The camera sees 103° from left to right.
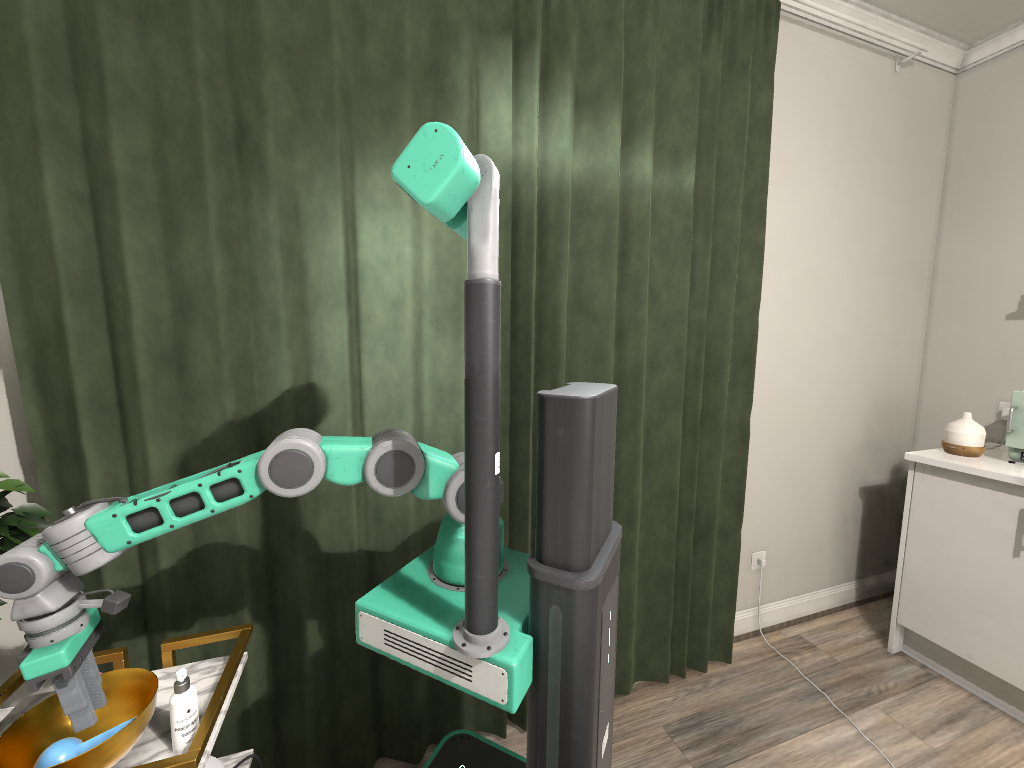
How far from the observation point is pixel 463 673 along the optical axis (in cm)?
61.9

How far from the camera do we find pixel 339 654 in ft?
3.977

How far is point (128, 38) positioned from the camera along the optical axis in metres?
0.919

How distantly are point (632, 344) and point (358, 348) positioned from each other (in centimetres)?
88.8

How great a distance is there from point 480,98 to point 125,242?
96.9 cm

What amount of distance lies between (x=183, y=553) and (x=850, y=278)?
2727 millimetres

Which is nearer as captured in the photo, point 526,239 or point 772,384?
point 526,239

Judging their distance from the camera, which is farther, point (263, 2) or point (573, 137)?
point (573, 137)

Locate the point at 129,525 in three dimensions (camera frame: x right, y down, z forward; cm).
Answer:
(-57.1, 21.1, 61.0)

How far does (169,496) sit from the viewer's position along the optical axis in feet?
2.025

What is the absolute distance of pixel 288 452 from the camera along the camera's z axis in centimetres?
65.1

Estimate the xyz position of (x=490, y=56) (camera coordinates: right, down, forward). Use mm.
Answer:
(-62, -940, 1174)

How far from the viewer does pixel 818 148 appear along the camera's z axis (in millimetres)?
1750

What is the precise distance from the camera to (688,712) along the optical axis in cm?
150.7

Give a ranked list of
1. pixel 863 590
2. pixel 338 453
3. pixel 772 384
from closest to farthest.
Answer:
pixel 338 453 < pixel 772 384 < pixel 863 590

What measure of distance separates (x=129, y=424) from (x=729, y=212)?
6.290 ft

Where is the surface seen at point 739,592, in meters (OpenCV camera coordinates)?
(1.044, 0.957, 1.876)

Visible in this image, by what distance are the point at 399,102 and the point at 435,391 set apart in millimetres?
784

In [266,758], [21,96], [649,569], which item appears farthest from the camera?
[649,569]

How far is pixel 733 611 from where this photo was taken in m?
1.680

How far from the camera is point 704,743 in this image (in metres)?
1.391

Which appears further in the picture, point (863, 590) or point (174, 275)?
point (863, 590)

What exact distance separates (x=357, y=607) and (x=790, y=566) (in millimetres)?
2102
